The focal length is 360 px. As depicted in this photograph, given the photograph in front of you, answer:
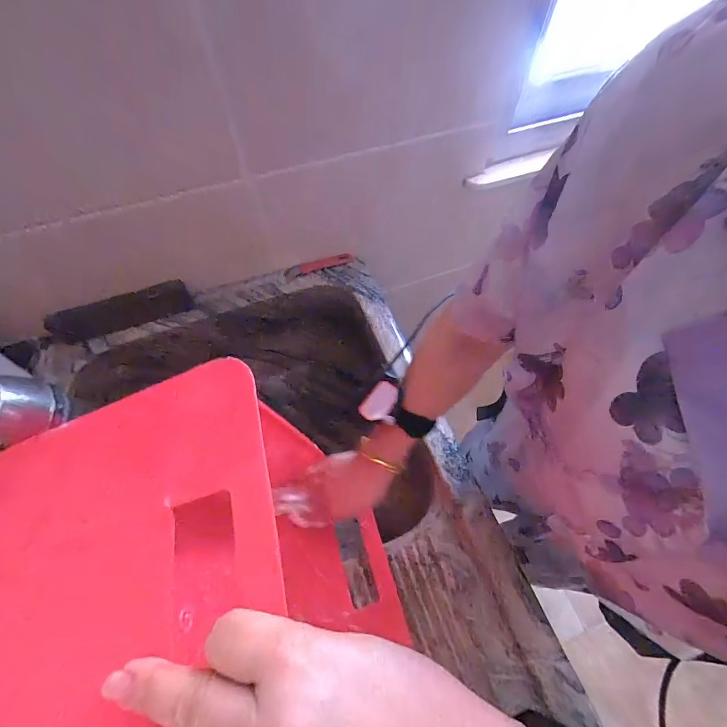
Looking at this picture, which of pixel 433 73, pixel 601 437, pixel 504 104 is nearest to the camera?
pixel 601 437

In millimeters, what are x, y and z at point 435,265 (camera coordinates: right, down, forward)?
(163, -222, 802)

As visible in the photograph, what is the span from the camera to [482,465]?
0.570 meters

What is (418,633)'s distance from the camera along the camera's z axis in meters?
0.430

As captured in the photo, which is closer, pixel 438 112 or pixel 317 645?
pixel 317 645

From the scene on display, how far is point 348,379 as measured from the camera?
78.4 cm

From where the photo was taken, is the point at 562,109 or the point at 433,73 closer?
the point at 433,73

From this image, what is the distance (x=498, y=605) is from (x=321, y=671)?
383 mm

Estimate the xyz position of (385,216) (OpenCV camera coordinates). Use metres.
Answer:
(0.041, -0.276, 0.667)

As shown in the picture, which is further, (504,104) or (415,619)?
(504,104)

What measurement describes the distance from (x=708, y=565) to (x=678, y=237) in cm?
17.1

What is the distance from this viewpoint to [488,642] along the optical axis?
41.3 cm

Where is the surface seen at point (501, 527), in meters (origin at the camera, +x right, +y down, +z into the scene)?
(0.175, 0.207, 0.454)

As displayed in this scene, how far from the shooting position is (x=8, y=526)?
208 millimetres

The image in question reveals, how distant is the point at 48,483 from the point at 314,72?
40.0 cm

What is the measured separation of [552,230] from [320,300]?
0.485 metres

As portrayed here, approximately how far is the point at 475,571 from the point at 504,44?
0.649 meters

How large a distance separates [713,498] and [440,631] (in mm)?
366

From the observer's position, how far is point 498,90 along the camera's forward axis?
1.656 ft

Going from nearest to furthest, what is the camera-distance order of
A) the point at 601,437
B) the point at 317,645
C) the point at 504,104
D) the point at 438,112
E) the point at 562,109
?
the point at 317,645
the point at 601,437
the point at 438,112
the point at 504,104
the point at 562,109

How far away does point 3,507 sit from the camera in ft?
0.689

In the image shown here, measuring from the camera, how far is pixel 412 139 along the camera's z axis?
1.690 feet

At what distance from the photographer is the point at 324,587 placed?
1.505 feet
